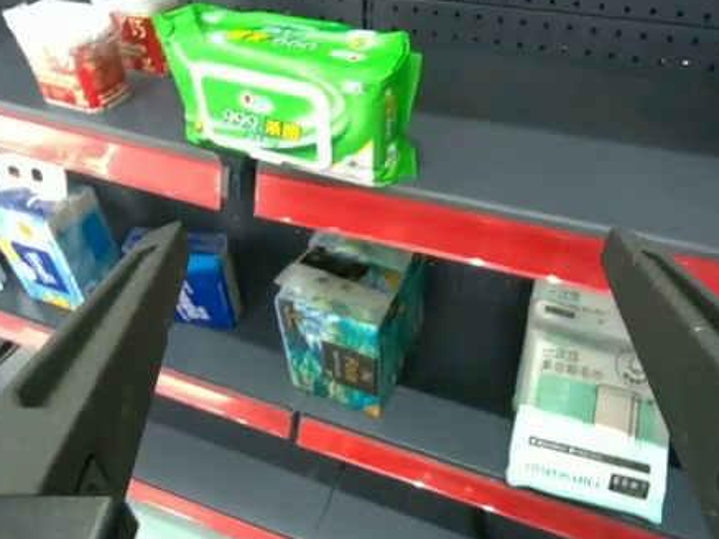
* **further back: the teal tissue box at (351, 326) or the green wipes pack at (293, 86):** The teal tissue box
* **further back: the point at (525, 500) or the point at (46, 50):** The point at (525, 500)
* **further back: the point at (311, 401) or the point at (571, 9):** The point at (311, 401)
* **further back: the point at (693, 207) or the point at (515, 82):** The point at (515, 82)
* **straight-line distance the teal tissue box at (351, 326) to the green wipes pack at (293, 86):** 0.300 metres
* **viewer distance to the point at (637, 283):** 0.116 metres
